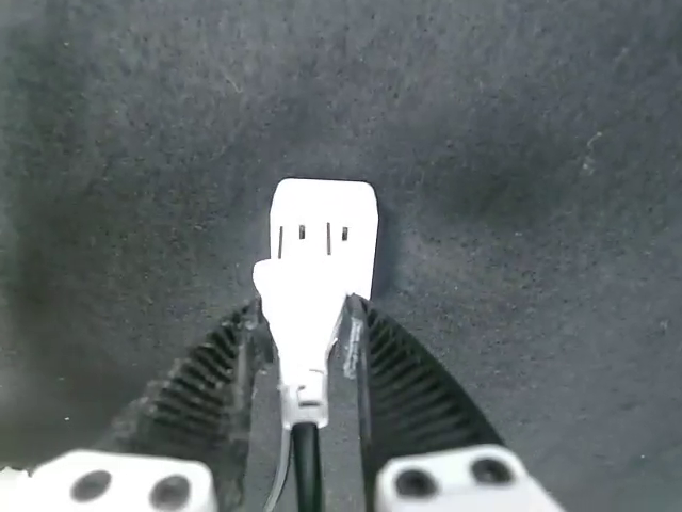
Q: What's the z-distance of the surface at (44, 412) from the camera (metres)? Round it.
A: It's 0.21 meters away.
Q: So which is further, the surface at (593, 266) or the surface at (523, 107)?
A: The surface at (593, 266) is the more distant one.
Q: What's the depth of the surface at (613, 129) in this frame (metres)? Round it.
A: About 0.13 meters from the camera.
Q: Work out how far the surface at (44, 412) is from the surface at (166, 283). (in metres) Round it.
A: Around 0.10 meters.
